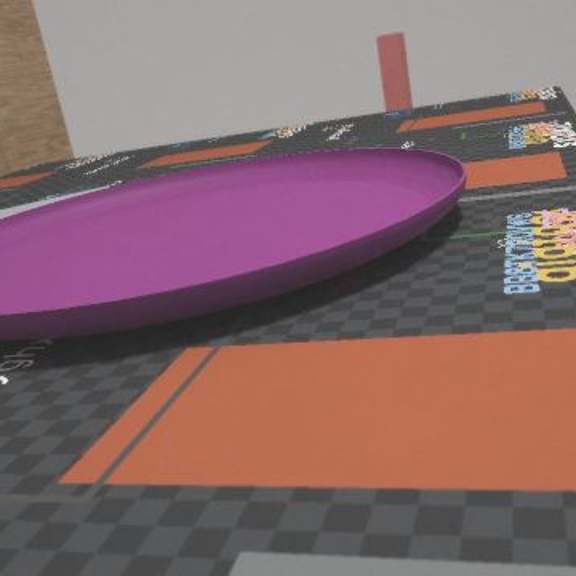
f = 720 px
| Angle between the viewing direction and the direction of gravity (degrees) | 72 |
